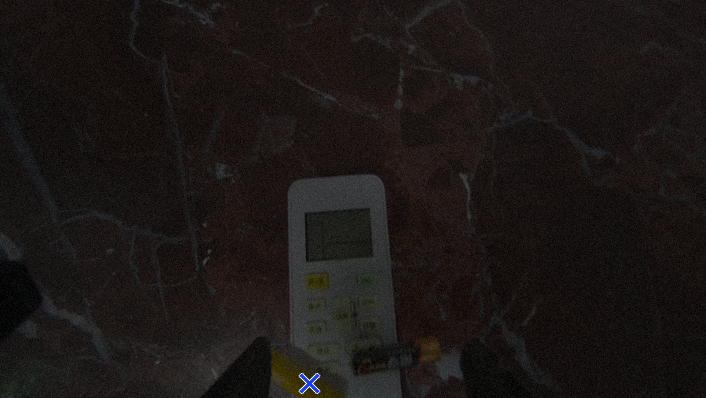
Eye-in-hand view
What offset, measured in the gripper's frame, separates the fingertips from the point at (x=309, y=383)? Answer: 0.9 in to the left, 1.6 in down, 0.5 in forward
